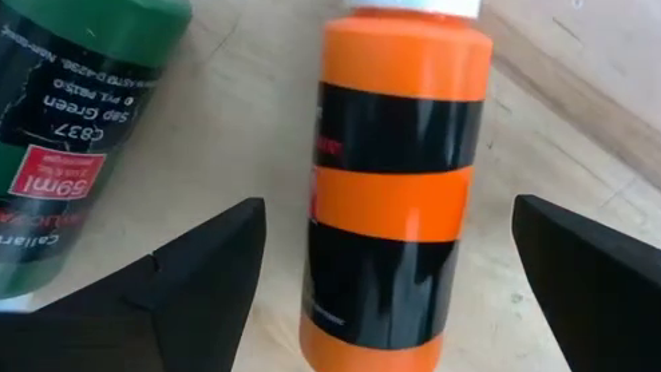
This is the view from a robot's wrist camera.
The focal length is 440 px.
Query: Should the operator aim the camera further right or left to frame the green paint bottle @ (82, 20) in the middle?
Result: Left
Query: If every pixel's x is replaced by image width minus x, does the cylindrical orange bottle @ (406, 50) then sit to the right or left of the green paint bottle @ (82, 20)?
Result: Left
